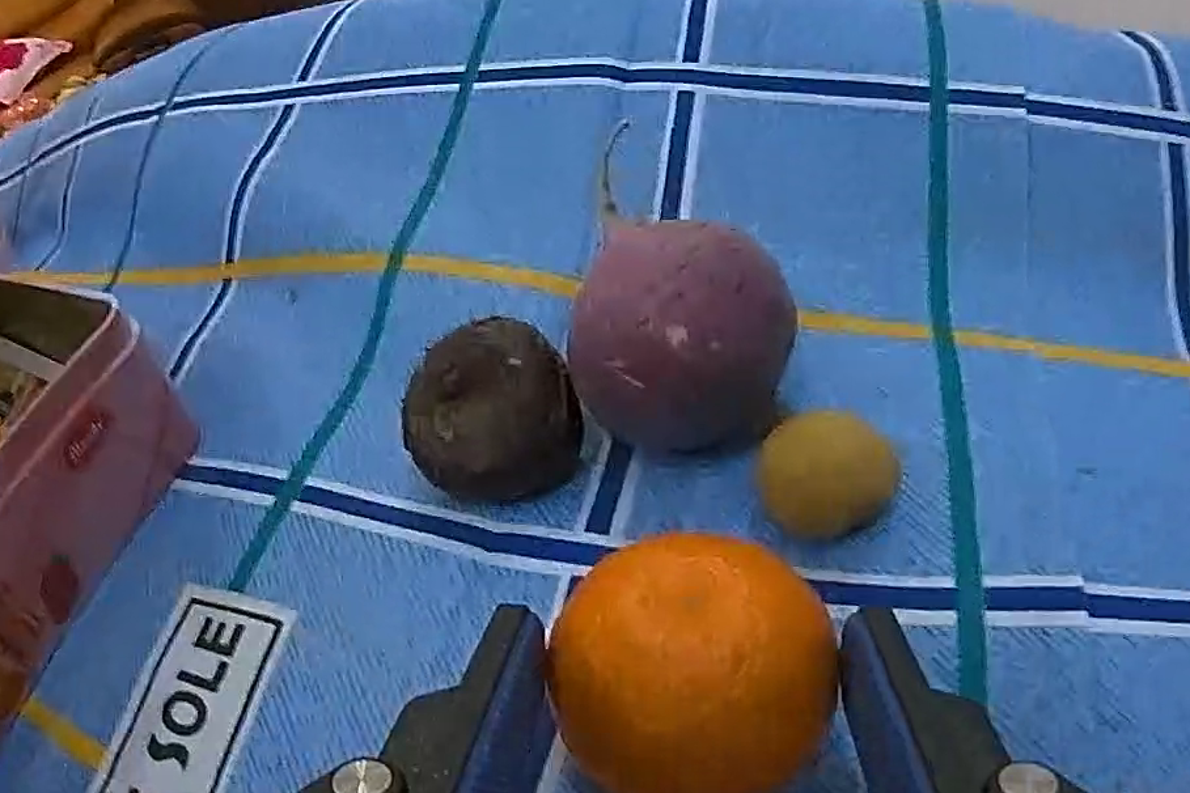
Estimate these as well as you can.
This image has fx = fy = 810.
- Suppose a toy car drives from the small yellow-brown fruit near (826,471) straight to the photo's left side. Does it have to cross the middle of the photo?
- Yes.
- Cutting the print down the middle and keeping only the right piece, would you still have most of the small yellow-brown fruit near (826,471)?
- Yes.
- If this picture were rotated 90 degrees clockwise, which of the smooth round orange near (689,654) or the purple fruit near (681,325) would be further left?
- The smooth round orange.
